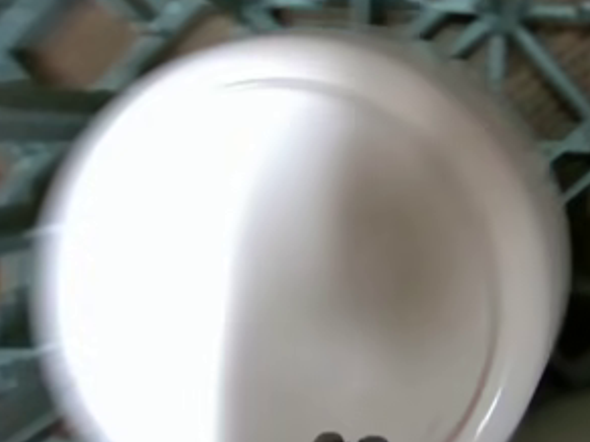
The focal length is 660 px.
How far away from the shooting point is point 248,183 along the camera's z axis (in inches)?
5.28

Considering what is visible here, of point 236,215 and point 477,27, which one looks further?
point 477,27

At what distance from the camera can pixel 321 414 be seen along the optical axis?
5.26 inches

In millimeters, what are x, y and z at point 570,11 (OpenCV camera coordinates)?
(75, -57, 174)

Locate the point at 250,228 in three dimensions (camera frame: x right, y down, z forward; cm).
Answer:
(-0.9, 0.1, 13.5)

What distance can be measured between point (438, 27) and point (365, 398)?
4.48 inches

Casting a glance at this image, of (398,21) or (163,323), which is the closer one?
(163,323)

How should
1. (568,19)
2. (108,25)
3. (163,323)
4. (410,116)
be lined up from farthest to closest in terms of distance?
1. (108,25)
2. (568,19)
3. (163,323)
4. (410,116)

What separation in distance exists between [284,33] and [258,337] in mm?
61

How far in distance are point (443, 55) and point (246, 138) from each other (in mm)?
84

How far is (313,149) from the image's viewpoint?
129mm

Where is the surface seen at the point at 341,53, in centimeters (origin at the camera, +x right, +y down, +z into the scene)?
(0.9, -3.1, 12.3)

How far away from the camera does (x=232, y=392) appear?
13.9cm

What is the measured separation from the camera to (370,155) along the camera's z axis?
12.6 cm

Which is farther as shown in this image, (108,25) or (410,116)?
(108,25)

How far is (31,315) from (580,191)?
0.576 ft

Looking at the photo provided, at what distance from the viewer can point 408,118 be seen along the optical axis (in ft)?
0.40

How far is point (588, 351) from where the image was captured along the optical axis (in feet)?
0.59

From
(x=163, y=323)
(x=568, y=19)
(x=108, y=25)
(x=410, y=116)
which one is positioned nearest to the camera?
(x=410, y=116)

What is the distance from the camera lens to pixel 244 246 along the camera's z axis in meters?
0.14

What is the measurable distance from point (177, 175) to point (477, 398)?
7.5 cm

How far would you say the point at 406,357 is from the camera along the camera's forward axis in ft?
0.42

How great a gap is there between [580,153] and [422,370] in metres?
0.09
